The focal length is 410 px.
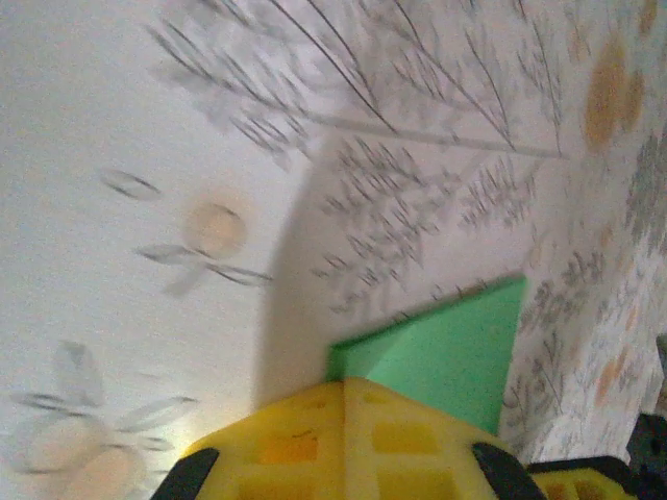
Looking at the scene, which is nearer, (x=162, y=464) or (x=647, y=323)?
(x=162, y=464)

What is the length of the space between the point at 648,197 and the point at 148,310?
0.314 m

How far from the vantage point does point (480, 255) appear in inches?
5.01

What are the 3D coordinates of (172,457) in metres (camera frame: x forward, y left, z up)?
(0.069, 0.028, -0.036)

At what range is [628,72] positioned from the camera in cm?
18.5

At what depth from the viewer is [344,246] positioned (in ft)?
0.283

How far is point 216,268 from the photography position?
67 millimetres

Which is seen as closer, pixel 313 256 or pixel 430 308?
pixel 313 256

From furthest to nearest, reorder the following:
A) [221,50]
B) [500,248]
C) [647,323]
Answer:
[647,323], [500,248], [221,50]

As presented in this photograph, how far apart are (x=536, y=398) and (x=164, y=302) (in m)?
0.193

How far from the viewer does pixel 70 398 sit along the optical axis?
5.6 cm

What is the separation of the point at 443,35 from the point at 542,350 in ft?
0.498

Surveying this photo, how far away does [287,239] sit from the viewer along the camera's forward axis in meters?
0.076

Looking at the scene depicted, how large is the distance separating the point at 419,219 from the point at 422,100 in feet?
0.092

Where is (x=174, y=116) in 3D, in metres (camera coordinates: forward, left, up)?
(0.058, 0.023, 0.019)

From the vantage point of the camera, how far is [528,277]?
15.7 centimetres

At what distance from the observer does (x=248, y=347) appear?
0.247 ft
